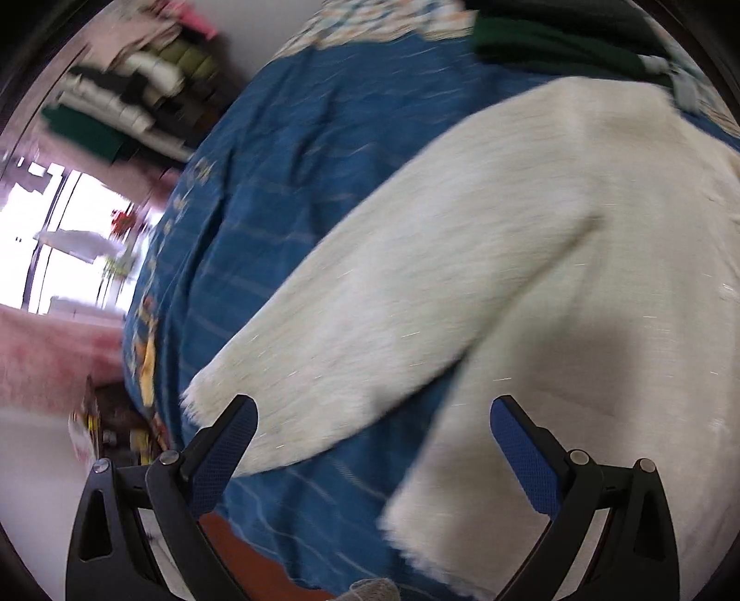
How far away from the viewer does the blue striped bedspread at x=278, y=194 sit?
A) 2.941 m
B) 0.363 m
C) 0.730 m
D) 1.465 m
B) 0.363 m
Depth-wise, the surface at x=590, y=156 or the surface at x=281, y=272: which comes first?
A) the surface at x=590, y=156
B) the surface at x=281, y=272
A) the surface at x=590, y=156
The surface at x=295, y=94 farther than the surface at x=317, y=151 by?
A) 0.065 m
B) 0.184 m
C) 0.109 m
D) 0.038 m
A) 0.065 m
In terms of depth, which comes first from the camera: the surface at x=483, y=247 or the surface at x=148, y=175?
A) the surface at x=483, y=247
B) the surface at x=148, y=175
A) the surface at x=483, y=247
